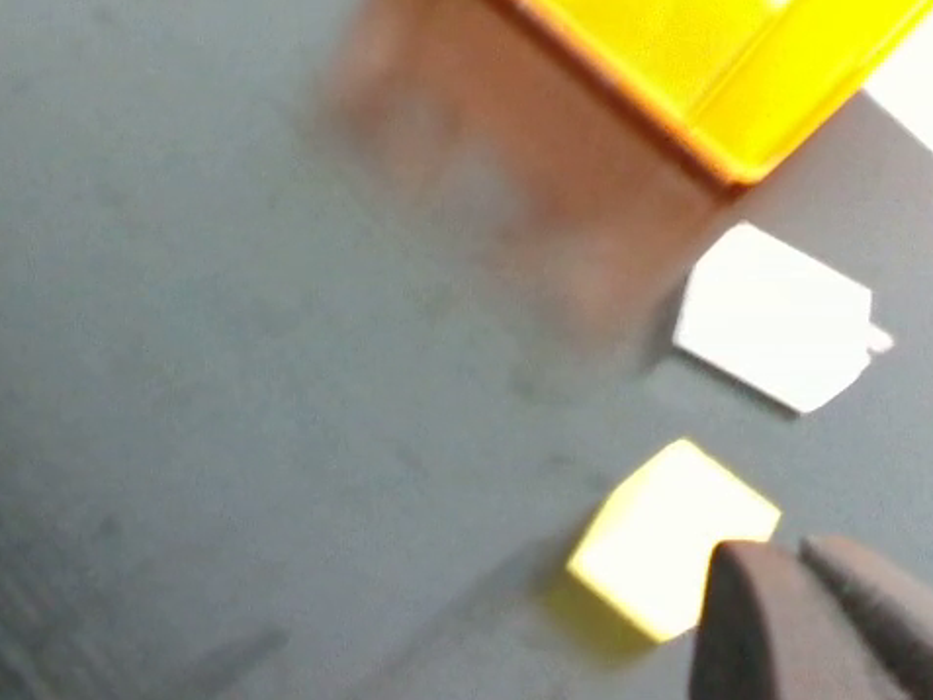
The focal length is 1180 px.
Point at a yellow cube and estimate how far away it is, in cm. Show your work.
Pixel: (664, 538)
Opposite edges: (611, 607), (729, 471)
Span in the image = √((729 - 611)² + (607 - 471)²) = 180 px
Physical span ≈ 5.3 cm
Distance = focal length × physical span / span in the image = 1180 × 5.3 / 180 = 34.7 cm
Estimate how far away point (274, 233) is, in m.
0.394
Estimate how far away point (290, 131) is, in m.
0.423
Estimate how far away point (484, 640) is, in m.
0.334
